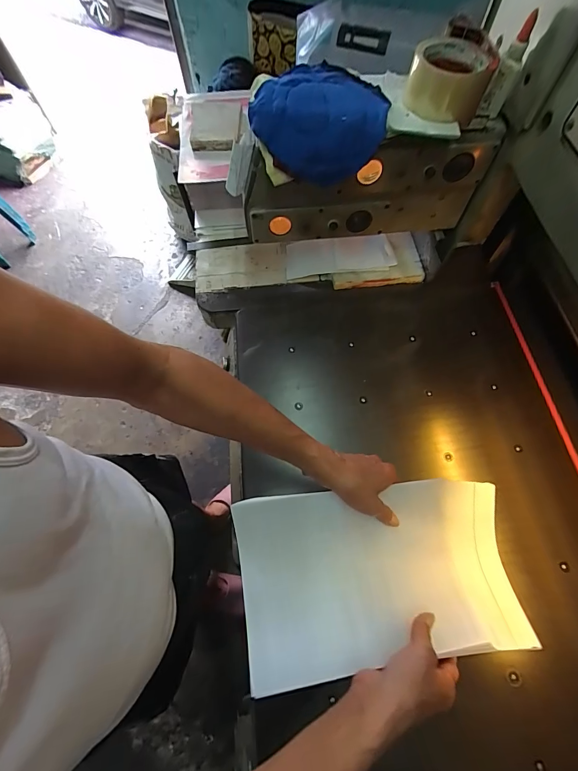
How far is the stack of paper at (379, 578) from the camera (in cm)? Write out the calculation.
Opposite edges: (249, 685), (537, 636)
Real size ≈ 37.3 cm
Size in pixels = √((537 − 249)² + (685 − 636)²) = 292 px
Focal length ≈ 340 px
Distance from the camera = focal length × real size ÷ size in pixels = 340 × 37.3 ÷ 292 = 43.4 cm
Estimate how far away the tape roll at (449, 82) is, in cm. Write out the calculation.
Opposite edges: (459, 39), (436, 122)
Real size ≈ 11.2 cm
Size in pixels = √((459 − 436)² + (122 − 39)²) = 86 px
Distance from the camera = focal length × real size ÷ size in pixels = 340 × 11.2 ÷ 86 = 44.3 cm
